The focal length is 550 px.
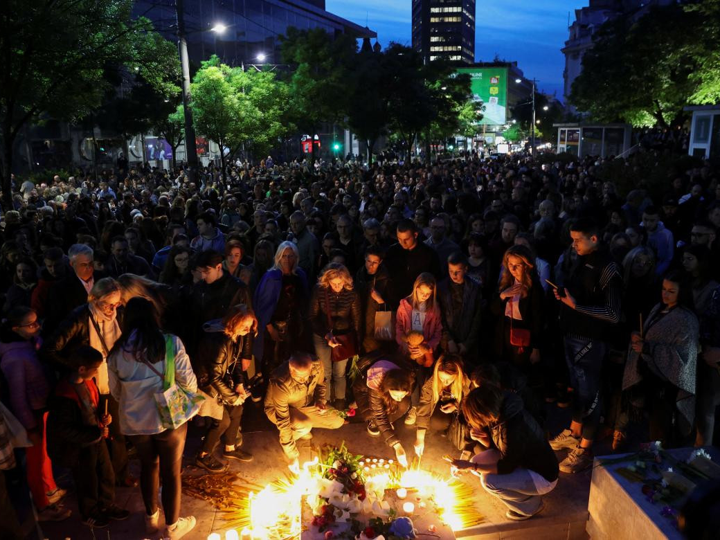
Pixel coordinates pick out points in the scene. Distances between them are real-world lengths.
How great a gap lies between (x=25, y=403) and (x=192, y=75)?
32373 millimetres

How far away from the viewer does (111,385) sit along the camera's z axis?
3.88 meters

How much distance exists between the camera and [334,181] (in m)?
18.4

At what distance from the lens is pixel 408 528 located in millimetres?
3629

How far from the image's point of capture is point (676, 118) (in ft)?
113

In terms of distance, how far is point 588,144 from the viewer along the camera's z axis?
4245cm

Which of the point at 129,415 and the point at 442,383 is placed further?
the point at 442,383

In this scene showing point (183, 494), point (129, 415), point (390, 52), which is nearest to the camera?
point (129, 415)

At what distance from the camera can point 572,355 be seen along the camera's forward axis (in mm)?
5031

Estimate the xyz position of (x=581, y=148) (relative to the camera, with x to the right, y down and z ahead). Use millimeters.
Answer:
(17303, -9472, 42644)

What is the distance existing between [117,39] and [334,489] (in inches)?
463

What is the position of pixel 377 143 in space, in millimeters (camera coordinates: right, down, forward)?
(2324, -16438, 71776)

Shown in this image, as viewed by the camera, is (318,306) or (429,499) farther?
(318,306)

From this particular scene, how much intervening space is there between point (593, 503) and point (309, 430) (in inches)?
98.8

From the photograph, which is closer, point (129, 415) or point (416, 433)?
point (129, 415)

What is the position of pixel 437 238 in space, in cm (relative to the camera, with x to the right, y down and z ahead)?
(100, -41, 715)

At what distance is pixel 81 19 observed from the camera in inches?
449

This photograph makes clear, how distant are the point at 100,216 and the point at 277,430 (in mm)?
8097

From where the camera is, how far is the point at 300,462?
202 inches

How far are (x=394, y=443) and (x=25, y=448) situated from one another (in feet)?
10.2

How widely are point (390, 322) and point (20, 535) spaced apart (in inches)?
142

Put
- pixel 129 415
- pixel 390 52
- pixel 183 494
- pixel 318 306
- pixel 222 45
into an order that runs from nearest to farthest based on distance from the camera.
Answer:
pixel 129 415 < pixel 183 494 < pixel 318 306 < pixel 390 52 < pixel 222 45

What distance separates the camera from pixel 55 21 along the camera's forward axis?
10604mm
